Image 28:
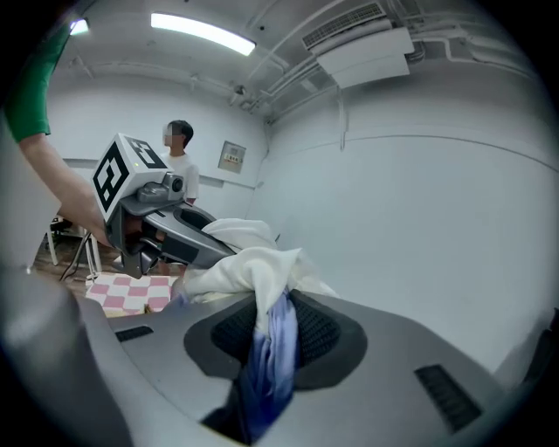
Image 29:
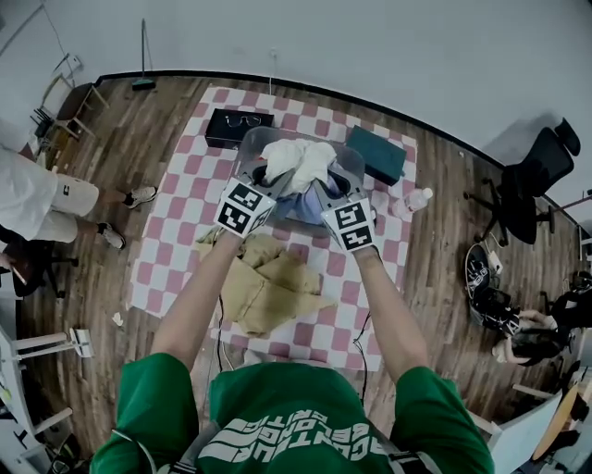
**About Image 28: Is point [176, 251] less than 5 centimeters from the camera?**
No.

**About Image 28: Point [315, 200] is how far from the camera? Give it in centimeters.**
159.4 centimeters.

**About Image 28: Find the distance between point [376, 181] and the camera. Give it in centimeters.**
104.8 centimeters.

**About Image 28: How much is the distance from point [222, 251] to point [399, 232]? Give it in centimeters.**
130.0 centimeters.

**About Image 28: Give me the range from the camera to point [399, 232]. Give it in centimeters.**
87.5 centimeters.

